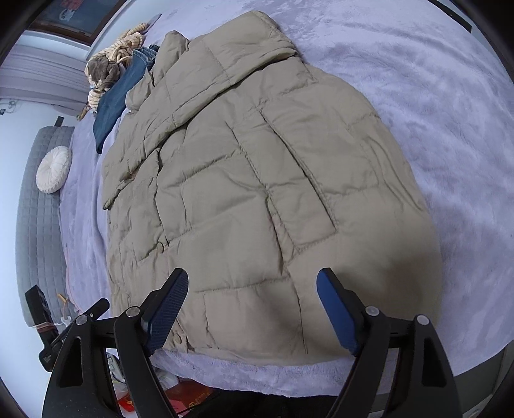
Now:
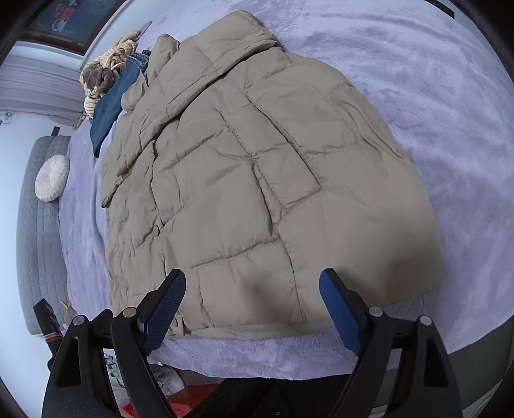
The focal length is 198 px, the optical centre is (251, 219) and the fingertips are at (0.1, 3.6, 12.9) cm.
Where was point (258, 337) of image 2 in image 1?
[261, 362]
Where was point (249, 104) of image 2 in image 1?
[264, 123]
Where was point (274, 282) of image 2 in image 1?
[280, 318]
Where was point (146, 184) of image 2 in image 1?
[150, 197]
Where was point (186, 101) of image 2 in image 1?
[194, 109]
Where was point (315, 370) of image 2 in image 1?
[311, 392]
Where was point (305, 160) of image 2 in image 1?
[322, 199]
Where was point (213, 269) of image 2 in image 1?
[219, 297]
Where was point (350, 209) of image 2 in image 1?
[363, 256]
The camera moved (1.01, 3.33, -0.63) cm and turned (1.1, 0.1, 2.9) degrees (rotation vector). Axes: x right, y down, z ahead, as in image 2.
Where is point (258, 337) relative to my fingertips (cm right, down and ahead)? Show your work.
In image 1: (261, 362)
Lens distortion: too large to triangulate
Depth ≈ 15.8 cm
Right of the camera ≈ 0.7 cm
Down from the camera ≈ 10.7 cm
Offset = (right, down, depth) - fingertips = (0.7, 10.7, 15.8) - (0.1, 3.6, 12.9) = (0.6, 7.1, 2.9) cm
Between the fingers? no
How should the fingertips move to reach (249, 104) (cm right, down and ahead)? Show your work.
In image 1: (264, 123)
Lens distortion: too large to triangulate
Depth ≈ 19.4 cm
Right of the camera ≈ -0.2 cm
Down from the camera ≈ -12.8 cm
Offset = (right, down, depth) - fingertips = (-0.2, -12.8, 19.4) - (0.1, 3.6, 12.9) = (-0.3, -16.4, 6.5) cm
Between the fingers? no
